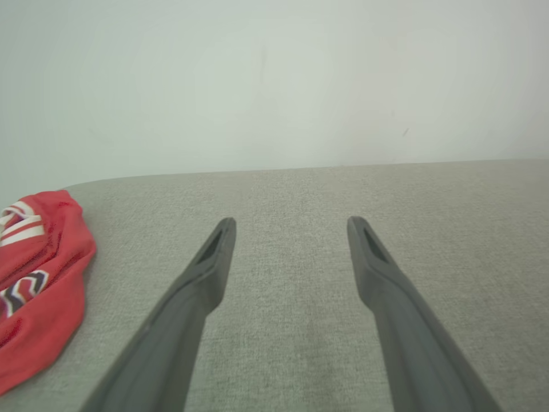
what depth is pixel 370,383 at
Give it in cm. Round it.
~14 centimetres
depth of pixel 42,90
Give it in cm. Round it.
~50 centimetres
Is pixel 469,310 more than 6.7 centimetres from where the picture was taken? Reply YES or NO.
YES
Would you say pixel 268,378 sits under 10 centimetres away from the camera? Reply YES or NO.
NO
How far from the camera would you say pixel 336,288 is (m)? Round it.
~0.19 metres
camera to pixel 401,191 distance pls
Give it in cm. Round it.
~30 centimetres
